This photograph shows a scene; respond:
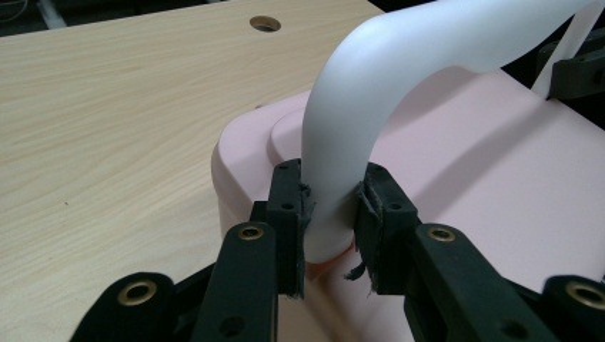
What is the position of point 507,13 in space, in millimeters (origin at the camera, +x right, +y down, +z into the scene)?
(55, -42, 82)

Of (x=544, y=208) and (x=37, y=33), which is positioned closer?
(x=544, y=208)

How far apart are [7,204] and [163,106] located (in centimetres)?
16.0

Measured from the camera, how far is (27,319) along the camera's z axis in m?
0.205

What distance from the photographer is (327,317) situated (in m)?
0.096

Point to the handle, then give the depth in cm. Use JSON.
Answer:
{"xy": [400, 64], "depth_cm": 7.8}

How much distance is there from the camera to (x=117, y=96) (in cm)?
33.8

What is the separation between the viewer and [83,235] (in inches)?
9.56

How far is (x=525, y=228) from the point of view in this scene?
0.143 m

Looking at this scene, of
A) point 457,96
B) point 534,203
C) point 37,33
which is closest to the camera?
point 534,203

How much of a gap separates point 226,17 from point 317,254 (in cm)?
47.9

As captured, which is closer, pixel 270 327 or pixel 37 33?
pixel 270 327

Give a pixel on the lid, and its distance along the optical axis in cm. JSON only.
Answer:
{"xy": [501, 177], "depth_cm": 16.6}

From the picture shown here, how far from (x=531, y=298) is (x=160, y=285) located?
7.4cm

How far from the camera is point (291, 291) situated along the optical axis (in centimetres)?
7.9

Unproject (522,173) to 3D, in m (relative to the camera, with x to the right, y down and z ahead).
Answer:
(0.123, 0.001, 0.171)

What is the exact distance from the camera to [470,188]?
157 millimetres

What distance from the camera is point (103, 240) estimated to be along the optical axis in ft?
0.800

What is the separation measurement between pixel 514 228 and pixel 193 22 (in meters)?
0.475
